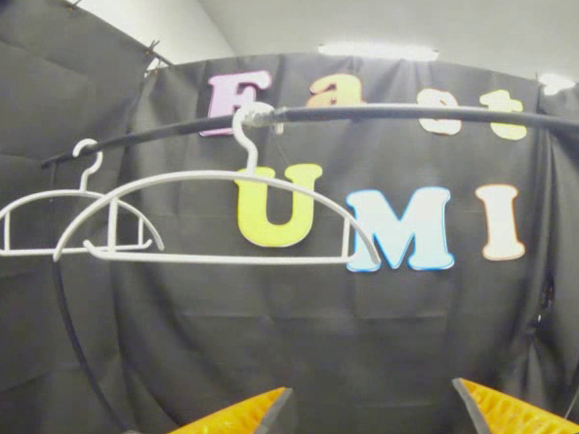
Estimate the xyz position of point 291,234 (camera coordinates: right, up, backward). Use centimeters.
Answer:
(0.6, -6.8, -107.1)

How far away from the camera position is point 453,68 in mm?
970

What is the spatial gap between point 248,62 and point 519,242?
1.356 metres

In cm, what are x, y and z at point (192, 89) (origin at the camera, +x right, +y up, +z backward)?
(-45.4, 62.5, -122.5)

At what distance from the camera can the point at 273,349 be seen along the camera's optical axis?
3.291ft

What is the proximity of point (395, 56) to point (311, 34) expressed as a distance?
1.938 meters

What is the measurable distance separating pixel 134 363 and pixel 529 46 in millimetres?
3587

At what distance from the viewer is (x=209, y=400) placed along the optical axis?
1.019 m

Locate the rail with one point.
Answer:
[417, 112]

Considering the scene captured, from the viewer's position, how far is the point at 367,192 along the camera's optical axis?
1013 mm

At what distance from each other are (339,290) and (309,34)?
109.20 inches

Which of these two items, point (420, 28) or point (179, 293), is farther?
point (420, 28)

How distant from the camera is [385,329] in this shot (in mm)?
931

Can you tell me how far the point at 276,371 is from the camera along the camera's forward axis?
989 millimetres

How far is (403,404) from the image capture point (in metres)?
0.885

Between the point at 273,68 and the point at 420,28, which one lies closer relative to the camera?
the point at 273,68

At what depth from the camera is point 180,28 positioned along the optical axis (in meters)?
1.832

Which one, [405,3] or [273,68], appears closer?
[273,68]
